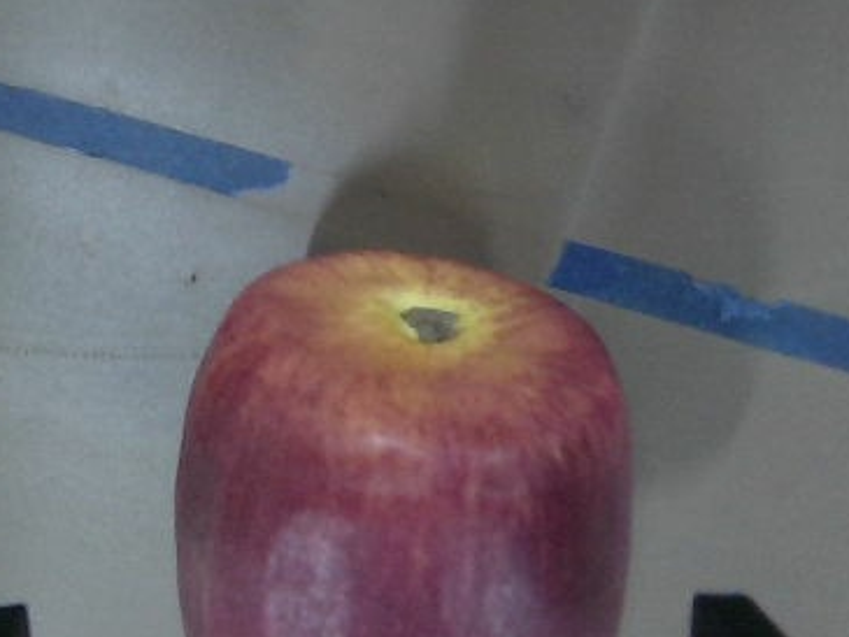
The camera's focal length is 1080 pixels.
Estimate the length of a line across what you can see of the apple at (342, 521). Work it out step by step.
Real span ≈ 6.8 cm
Opposite edges: (175, 521), (629, 521)
Apparent span = 629 - 175 = 454 px
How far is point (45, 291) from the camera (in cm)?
22.0
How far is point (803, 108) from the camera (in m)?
0.174
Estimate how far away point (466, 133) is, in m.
0.188
